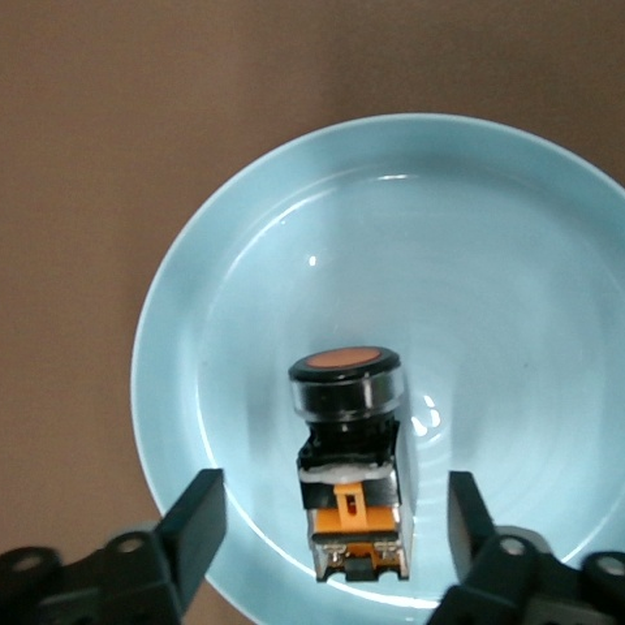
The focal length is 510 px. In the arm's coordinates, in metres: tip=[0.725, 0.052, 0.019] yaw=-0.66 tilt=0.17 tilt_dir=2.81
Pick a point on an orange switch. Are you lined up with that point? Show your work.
Orange switch: at (348, 455)
Going straight down, the gripper lands at: (335, 508)
Gap right in the image ≈ 0.009 m
Gap up in the image ≈ 0.028 m
Image right, in the arm's axes = (cos(yaw), sin(yaw)) = (cos(-0.66), sin(-0.66)) = (0.790, -0.613)
Image up, in the arm's axes = (-sin(yaw), cos(yaw)) = (0.613, 0.790)
Move = gap right × image right + gap up × image up = 0.009 × (0.790, -0.613) + 0.028 × (0.613, 0.790) = (0.024, 0.017) m
New position = tip + move = (0.725, 0.052) + (0.024, 0.017) = (0.749, 0.069) m
Distance to move = √(0.024² + 0.017²) = 0.029 m
Lined up (within 0.02 m)? 0.029 ≥ 0.02, so no
